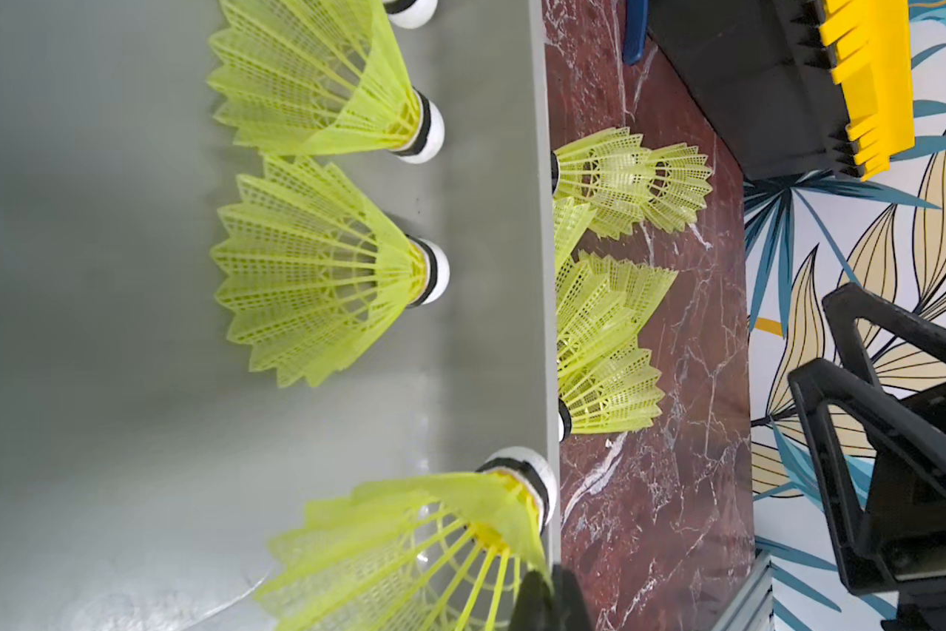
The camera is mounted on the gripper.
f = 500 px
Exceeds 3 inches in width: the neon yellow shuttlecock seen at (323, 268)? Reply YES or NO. NO
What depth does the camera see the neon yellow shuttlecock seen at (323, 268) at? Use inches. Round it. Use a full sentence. The estimated depth of the neon yellow shuttlecock seen at (323, 268) from the camera is 7 inches.
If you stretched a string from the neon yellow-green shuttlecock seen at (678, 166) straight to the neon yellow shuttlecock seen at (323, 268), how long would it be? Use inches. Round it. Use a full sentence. The distance of the neon yellow-green shuttlecock seen at (678, 166) from the neon yellow shuttlecock seen at (323, 268) is about 11 inches.
